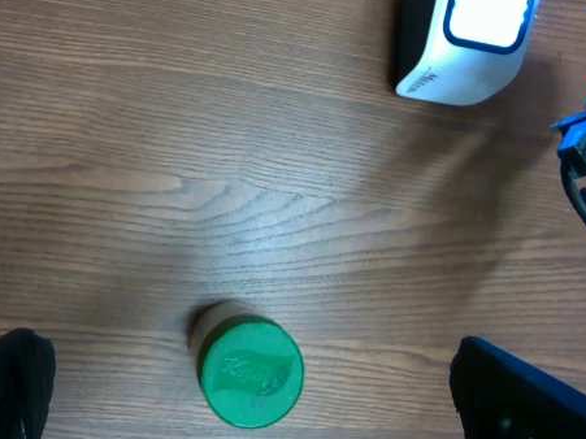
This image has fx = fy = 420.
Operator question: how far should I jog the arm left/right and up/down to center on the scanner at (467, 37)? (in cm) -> 17.3cm right / 4.7cm up
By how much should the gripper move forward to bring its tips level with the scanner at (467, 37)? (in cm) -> about 28.5cm
